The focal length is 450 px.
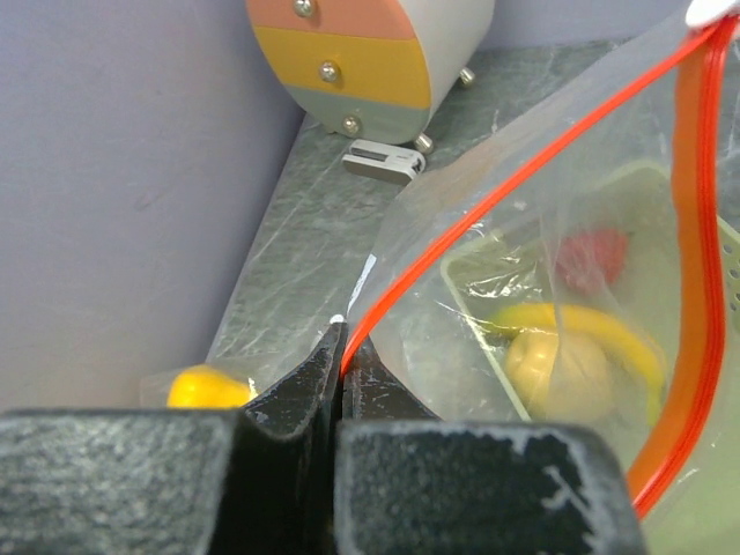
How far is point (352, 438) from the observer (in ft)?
0.111

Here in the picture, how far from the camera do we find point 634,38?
0.570 meters

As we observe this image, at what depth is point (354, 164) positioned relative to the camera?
22.69 inches

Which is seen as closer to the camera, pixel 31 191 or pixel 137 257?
pixel 31 191

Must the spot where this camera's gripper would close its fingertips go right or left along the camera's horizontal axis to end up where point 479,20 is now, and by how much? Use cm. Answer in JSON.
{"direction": "right", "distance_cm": 12.3}

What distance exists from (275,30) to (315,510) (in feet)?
1.772

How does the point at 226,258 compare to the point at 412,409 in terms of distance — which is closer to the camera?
the point at 412,409

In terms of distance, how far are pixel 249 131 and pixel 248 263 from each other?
0.180 metres

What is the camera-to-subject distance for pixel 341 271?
531mm

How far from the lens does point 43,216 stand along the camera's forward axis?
1.219 ft

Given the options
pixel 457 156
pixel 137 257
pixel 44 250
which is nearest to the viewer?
pixel 44 250

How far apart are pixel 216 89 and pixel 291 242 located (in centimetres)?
20.4

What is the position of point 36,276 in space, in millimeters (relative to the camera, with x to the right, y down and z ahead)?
(-275, -3, 371)

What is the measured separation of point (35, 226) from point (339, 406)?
0.388 metres

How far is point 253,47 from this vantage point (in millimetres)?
601

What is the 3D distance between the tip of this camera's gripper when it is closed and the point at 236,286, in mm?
456

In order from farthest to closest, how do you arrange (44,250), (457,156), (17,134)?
(457,156)
(44,250)
(17,134)

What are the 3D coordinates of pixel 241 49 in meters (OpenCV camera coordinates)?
(-0.164, -0.297, 0.577)

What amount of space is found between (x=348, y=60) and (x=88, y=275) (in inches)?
13.16

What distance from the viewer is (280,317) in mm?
525

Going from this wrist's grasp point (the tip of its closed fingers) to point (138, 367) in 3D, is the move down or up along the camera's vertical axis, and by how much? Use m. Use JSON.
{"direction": "down", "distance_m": 0.072}

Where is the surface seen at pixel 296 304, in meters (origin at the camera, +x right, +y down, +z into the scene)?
(-0.084, 0.028, 0.527)

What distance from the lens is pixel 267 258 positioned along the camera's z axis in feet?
1.881

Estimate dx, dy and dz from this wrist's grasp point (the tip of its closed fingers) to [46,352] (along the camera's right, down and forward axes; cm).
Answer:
(-27.7, 4.3, 23.5)

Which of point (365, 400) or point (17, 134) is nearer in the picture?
point (365, 400)

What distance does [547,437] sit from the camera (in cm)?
3.4

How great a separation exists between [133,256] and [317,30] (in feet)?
0.974
